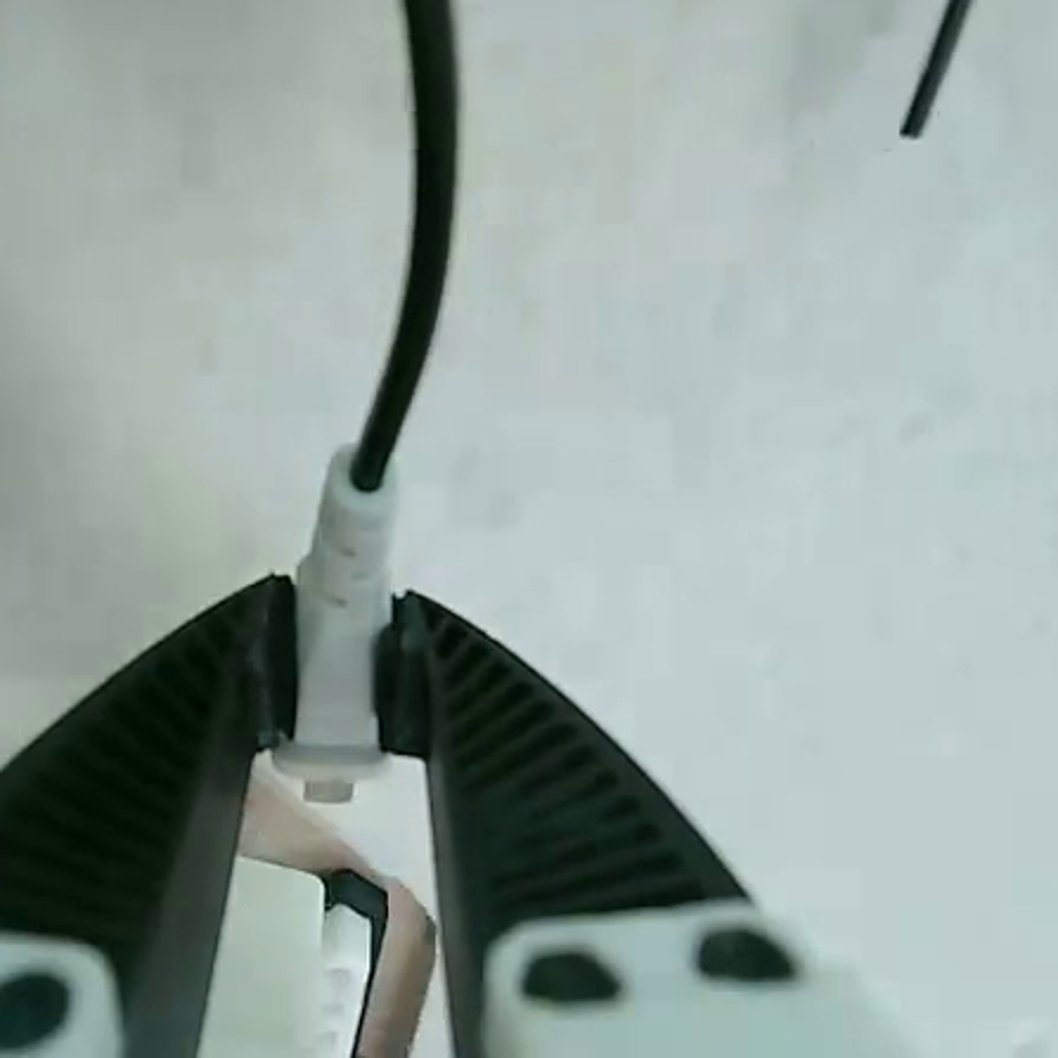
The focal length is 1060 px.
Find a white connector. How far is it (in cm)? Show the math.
Position in the image: (346, 566)
Opposite edges: (297, 623), (387, 626)
Apparent span = sqrt((387 - 297)^2 + (626 - 623)^2) = 90 px
Real span: about 1.1 cm
Depth = focal length * real span / apparent span = 1060 * 1.1 / 90 = 13.0 cm
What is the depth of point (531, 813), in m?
0.095
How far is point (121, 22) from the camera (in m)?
0.178
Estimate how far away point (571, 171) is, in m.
0.187
